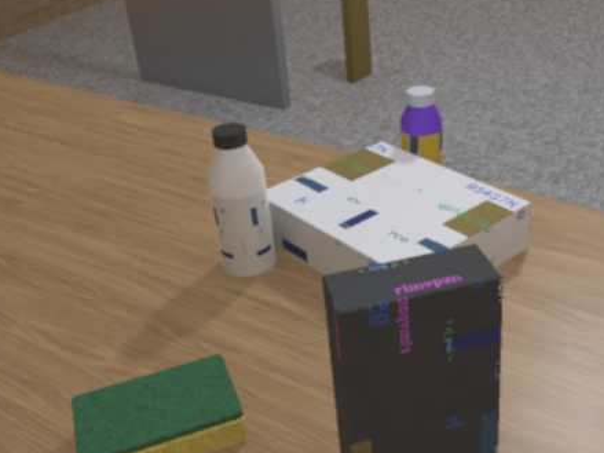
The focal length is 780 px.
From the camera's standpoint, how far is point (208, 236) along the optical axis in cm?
82.0

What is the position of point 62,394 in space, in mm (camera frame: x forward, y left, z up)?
(632, 181, -128)

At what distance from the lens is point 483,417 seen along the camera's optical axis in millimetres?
450

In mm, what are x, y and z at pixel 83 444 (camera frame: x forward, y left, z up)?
(541, 142, -142)

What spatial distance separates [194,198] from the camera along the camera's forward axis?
2.938 feet

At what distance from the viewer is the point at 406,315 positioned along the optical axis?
0.402 meters

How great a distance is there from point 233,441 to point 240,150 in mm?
257

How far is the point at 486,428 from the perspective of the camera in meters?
0.455

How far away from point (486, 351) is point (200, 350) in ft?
0.978

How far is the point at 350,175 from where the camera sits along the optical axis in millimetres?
796

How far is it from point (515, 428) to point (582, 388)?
0.067 m

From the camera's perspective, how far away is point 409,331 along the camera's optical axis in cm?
40.7

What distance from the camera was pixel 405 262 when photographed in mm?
425
